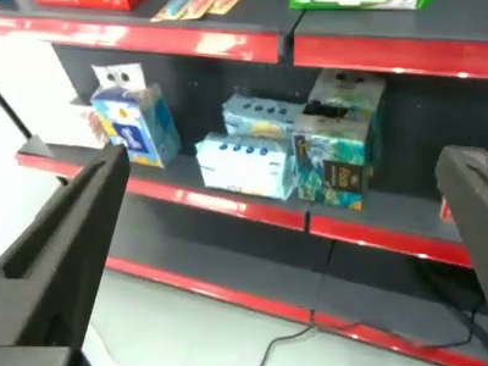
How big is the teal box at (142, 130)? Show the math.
Real span ~ 21.6 cm
Endpoints: (122, 89), (160, 166)
Span in the image = sqrt((160 - 122)**2 + (166 - 89)**2) = 86 px
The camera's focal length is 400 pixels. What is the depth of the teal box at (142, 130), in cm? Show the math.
Depth = focal length * real span / span in the image = 400 * 21.6 / 86 = 100.5 cm
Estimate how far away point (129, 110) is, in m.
0.945
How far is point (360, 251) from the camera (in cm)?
121.6
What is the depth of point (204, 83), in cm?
106.6
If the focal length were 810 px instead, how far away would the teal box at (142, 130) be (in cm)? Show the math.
Depth = focal length * real span / span in the image = 810 * 21.6 / 86 = 203.4 cm
